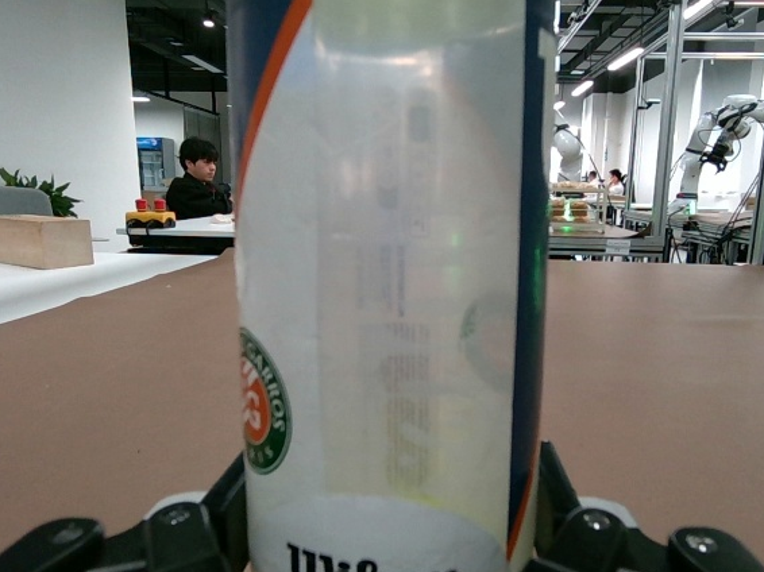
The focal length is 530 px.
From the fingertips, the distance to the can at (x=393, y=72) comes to 0.124m.
